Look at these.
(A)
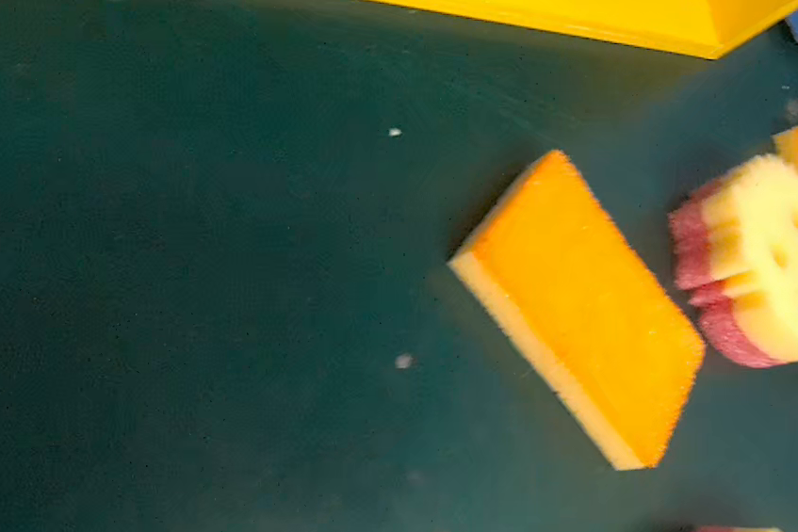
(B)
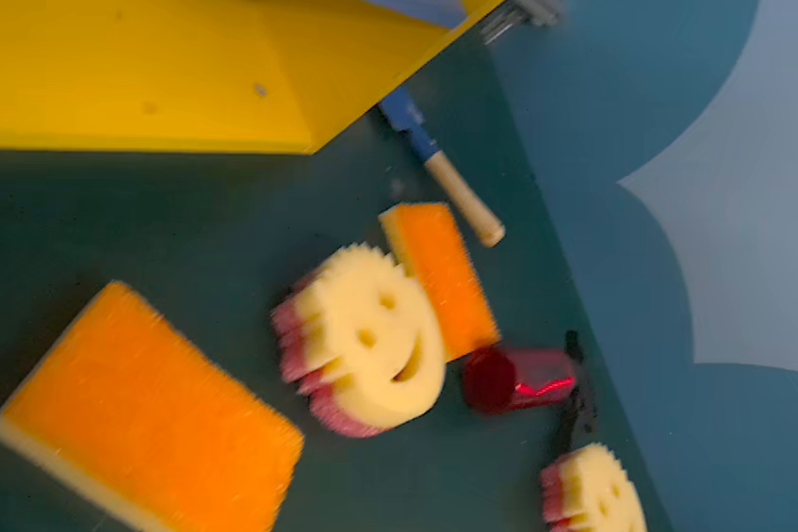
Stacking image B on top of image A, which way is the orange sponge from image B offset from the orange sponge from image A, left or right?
left
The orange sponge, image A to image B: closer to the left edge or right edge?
left edge
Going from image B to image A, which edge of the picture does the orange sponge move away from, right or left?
left
